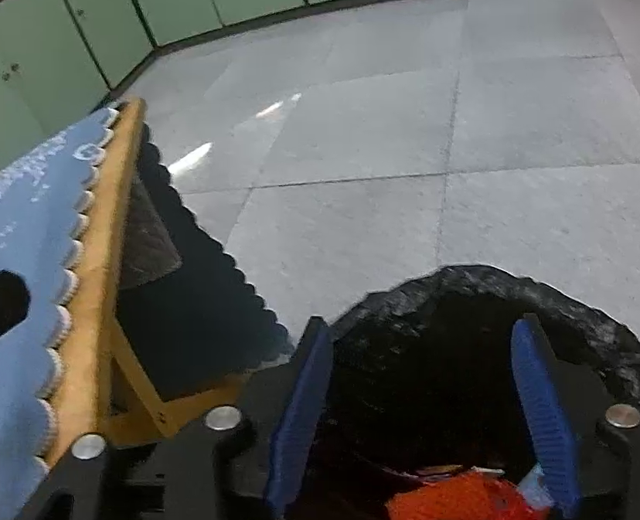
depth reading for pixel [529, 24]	1311mm
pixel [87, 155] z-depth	424mm
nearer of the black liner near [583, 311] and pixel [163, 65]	the black liner near [583, 311]
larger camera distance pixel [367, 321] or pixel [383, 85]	pixel [383, 85]
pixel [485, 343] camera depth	440mm
